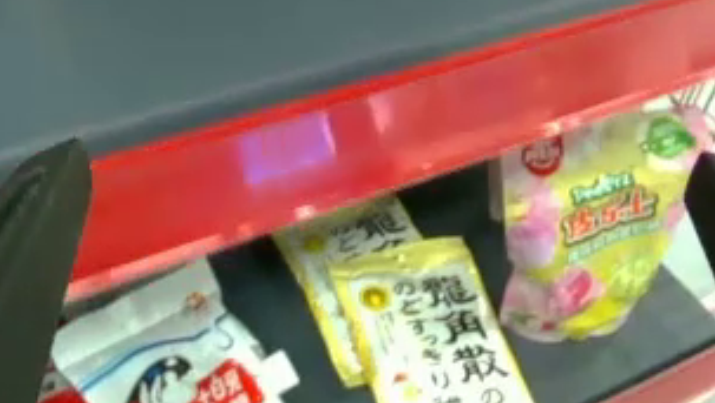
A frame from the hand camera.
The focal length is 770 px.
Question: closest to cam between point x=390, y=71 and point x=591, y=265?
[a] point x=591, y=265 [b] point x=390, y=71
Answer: b

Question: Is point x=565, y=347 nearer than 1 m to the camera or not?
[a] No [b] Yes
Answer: b

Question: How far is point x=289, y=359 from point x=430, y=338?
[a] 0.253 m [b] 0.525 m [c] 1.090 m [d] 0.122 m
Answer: d

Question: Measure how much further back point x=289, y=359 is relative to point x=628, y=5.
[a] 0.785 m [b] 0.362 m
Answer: b

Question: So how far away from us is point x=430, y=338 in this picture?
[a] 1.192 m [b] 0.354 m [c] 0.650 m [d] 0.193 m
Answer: c

